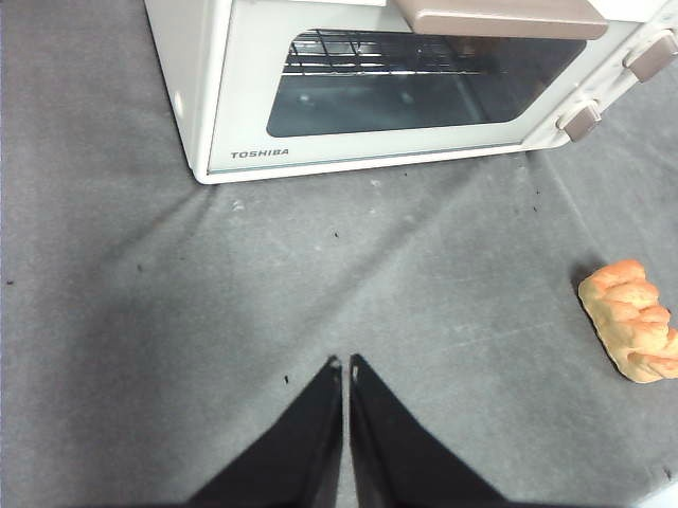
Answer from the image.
For the tool tip to get to the oven at (x=403, y=86), move it 0.053 metres right, 0.062 metres up and 0.367 metres forward.
With respect to the fingers, the bread at (x=635, y=321) is located on the right.
The forward distance from the fingertips along the tool axis to the bread at (x=635, y=321) is 0.240 metres.
